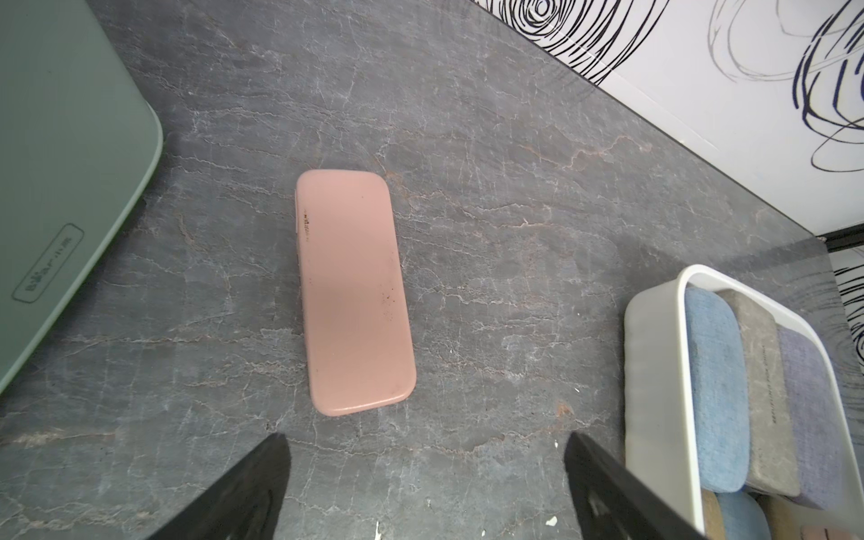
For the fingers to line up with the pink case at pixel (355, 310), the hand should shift 2 inches to the left.
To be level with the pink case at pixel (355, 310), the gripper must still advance 4 inches.
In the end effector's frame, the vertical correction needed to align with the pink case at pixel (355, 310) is 1 inch down.
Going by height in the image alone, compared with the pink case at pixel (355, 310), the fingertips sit lower.
